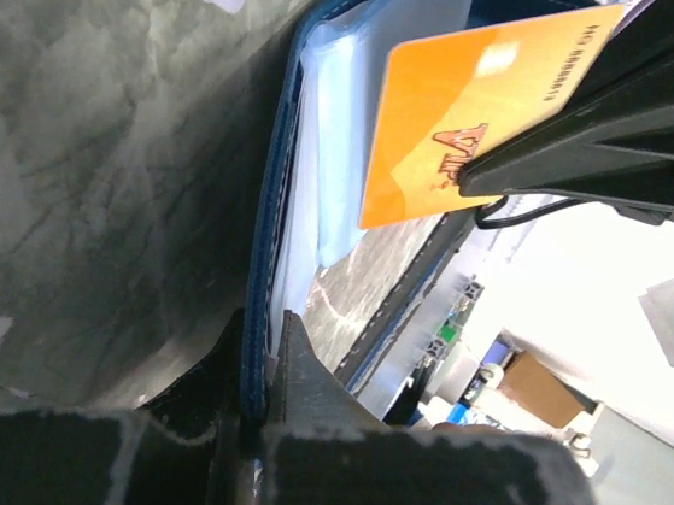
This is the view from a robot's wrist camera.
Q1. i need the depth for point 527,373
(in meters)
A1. 2.522

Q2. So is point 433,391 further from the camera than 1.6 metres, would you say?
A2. no

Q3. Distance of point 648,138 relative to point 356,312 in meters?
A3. 0.176

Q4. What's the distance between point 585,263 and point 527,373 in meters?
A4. 1.136

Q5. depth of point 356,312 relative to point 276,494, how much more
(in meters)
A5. 0.269

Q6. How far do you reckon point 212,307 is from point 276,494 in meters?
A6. 0.120

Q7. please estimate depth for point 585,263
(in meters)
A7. 1.540

